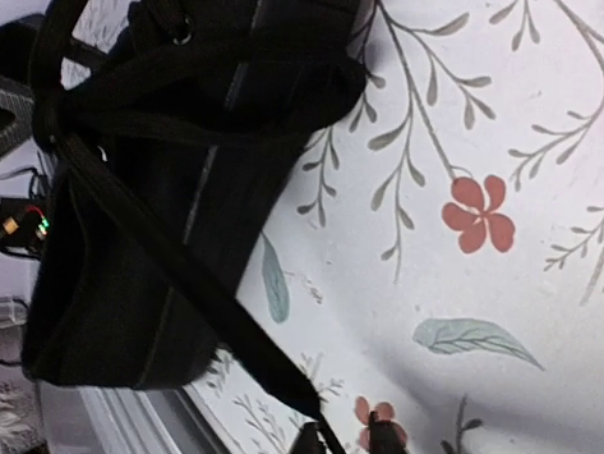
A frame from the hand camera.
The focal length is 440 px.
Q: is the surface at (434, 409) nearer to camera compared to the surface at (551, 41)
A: no
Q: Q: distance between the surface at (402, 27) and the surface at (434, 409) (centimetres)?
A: distance from the surface at (402, 27) to the surface at (434, 409) is roughly 9.7 centimeters
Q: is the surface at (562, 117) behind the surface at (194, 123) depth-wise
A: no
